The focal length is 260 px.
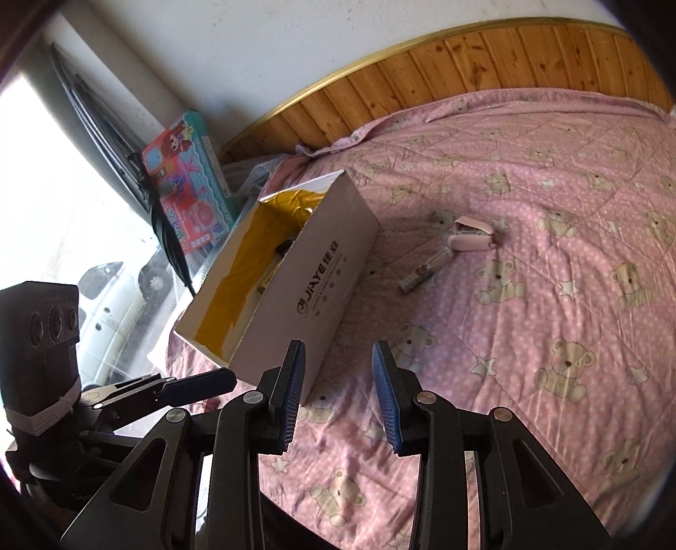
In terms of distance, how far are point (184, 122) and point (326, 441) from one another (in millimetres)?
995

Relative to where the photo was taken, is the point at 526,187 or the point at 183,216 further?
the point at 183,216

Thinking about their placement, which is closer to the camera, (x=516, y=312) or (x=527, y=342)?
(x=527, y=342)

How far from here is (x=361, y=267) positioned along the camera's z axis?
38.2cm

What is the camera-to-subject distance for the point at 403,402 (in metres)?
0.077

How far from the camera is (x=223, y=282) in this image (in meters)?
0.447

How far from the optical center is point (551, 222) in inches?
9.14

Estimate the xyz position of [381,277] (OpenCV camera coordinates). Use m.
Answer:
(0.065, -0.005, 0.361)

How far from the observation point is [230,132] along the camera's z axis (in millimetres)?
853

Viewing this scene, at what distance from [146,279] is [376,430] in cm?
479.3

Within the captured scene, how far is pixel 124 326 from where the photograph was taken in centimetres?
331.4

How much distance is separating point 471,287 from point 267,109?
32.44 inches

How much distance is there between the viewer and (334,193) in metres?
0.336

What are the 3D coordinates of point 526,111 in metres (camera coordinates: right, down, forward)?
(0.429, -0.377, 0.370)

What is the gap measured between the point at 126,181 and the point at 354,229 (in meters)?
1.080

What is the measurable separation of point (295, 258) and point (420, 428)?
0.244 metres

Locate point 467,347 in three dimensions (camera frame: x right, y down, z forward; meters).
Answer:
(0.135, 0.068, 0.235)

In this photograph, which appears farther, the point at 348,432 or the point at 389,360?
the point at 348,432

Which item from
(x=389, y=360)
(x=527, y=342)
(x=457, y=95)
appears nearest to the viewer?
(x=389, y=360)

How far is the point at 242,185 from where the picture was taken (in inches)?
32.06

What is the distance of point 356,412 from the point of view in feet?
0.847

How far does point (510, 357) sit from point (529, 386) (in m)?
0.037

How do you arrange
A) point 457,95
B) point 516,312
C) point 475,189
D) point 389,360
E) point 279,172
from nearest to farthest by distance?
point 389,360 < point 516,312 < point 475,189 < point 457,95 < point 279,172
